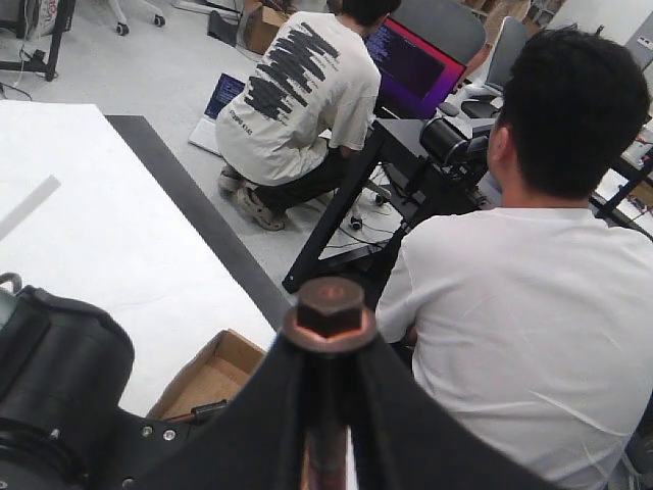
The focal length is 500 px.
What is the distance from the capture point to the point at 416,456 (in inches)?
2.63

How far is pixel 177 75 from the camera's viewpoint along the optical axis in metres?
2.659

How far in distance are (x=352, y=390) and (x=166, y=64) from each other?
2.864 m

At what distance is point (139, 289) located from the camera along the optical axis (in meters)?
0.614

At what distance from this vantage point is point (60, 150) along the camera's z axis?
0.731 m

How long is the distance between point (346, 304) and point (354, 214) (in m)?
2.252

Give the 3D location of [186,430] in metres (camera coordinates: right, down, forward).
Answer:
(-0.074, 0.108, 0.263)

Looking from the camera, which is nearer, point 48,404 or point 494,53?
point 48,404

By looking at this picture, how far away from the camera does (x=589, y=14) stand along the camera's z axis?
3.986m

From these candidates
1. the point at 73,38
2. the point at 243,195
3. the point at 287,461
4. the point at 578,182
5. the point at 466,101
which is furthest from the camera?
the point at 466,101

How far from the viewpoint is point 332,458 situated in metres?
0.109

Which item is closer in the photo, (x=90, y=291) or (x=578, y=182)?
(x=90, y=291)

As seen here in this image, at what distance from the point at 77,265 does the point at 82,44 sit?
7.382 ft

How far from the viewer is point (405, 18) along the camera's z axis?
209.8cm

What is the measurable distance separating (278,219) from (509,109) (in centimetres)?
145.9

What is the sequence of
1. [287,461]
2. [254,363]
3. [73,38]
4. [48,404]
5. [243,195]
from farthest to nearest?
[73,38], [243,195], [254,363], [48,404], [287,461]

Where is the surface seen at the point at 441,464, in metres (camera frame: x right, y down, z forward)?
(0.015, 0.031, 0.065)

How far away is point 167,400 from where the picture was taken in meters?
0.507

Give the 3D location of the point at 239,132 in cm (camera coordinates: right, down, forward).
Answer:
(-31.0, -31.6, 176.0)

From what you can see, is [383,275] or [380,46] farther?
[380,46]

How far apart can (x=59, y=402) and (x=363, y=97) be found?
1.628 meters

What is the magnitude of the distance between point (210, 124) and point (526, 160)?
6.381ft

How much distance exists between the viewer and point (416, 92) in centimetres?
214.8
